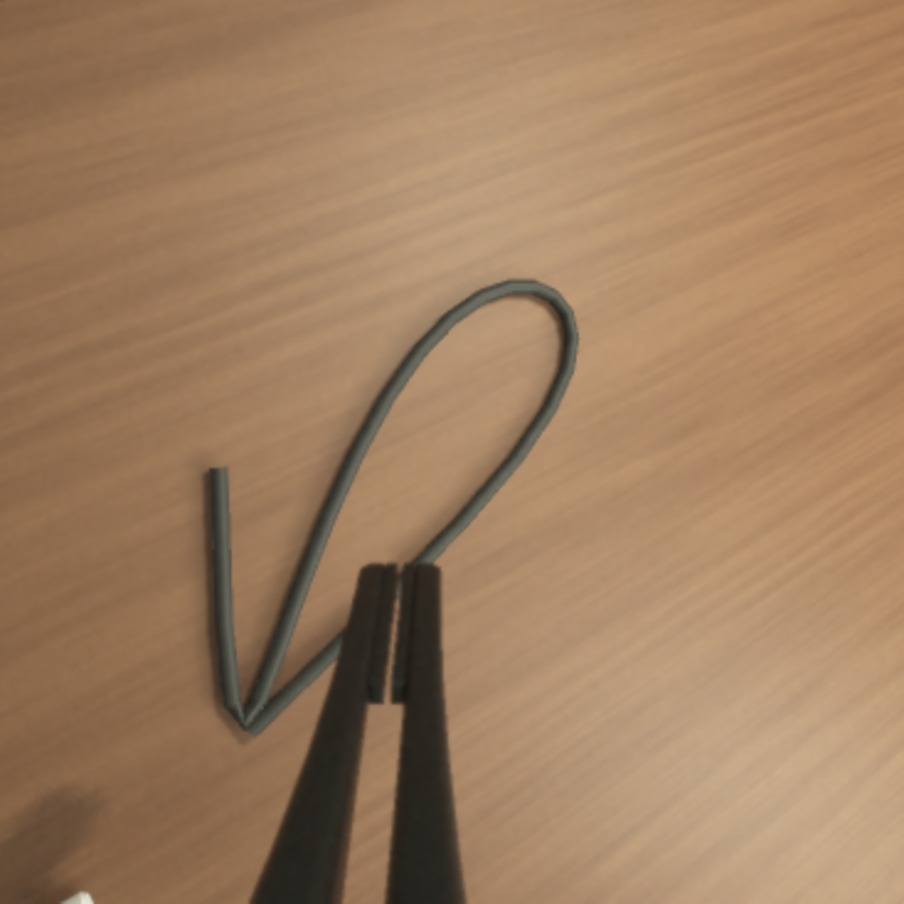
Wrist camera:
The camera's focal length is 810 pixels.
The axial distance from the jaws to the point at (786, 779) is 4.0 inches.
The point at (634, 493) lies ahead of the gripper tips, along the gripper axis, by 5.0 inches.
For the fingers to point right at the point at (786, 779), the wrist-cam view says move down.
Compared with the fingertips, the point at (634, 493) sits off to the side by 2.9 inches to the right.
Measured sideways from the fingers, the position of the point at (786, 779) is 5.4 inches to the right.
